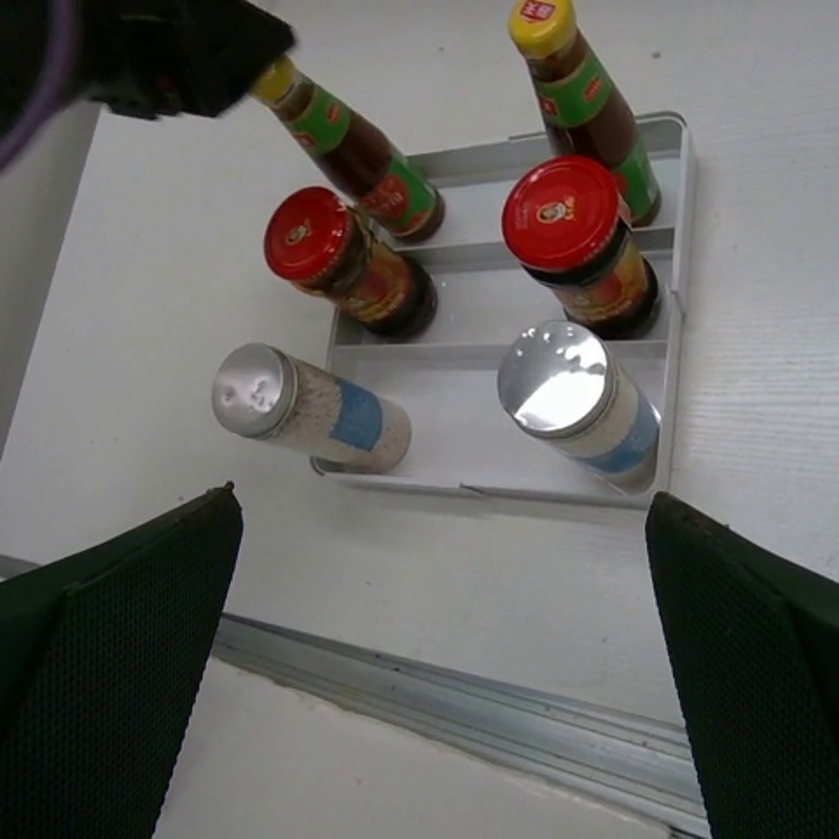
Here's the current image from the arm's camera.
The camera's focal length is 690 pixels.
Question: how much further does the gripper need to advance to be level with the white tray at (467, 450)
(1) 58 inches
(2) 9 inches
(3) 31 inches
(4) 17 inches
Answer: 2

Question: how much further does the gripper need to advance to be level with the red lid at (561, 217)
(1) 7 inches
(2) 9 inches
Answer: 2

Question: which way to nudge the arm for the red lid at (561, 217), left or right
(1) right
(2) left
Answer: 1

